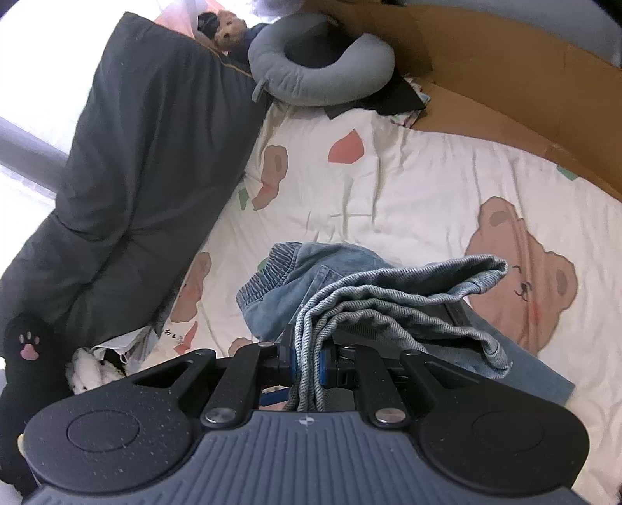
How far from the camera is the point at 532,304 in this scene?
298mm

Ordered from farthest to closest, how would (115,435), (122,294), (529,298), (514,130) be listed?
(122,294) → (514,130) → (529,298) → (115,435)

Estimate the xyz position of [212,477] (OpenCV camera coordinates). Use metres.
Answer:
(-0.018, 0.038, 0.039)

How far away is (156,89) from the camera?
41.8 centimetres

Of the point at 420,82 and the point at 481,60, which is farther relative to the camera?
the point at 420,82

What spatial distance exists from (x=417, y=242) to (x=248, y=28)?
56.9 centimetres

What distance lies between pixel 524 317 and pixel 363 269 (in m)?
0.241

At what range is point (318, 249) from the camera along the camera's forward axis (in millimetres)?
438

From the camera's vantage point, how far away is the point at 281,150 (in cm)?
54.8

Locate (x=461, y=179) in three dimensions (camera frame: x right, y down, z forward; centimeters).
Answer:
(23.7, -13.8, 39.8)

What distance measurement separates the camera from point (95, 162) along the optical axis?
441 mm

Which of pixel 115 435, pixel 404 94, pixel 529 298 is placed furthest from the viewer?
pixel 404 94

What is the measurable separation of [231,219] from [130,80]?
392mm

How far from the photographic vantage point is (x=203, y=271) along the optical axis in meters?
0.642

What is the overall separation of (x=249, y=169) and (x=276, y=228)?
0.175m

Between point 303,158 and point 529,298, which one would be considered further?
point 303,158

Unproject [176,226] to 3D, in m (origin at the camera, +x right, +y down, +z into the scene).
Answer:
(-0.311, -0.090, 0.597)

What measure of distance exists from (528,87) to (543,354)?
0.425m

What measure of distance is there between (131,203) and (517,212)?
715 millimetres

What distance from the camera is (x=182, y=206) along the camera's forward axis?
0.584 meters

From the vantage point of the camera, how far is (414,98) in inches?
18.38

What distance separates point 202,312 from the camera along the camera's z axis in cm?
60.0

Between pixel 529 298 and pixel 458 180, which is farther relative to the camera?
pixel 458 180
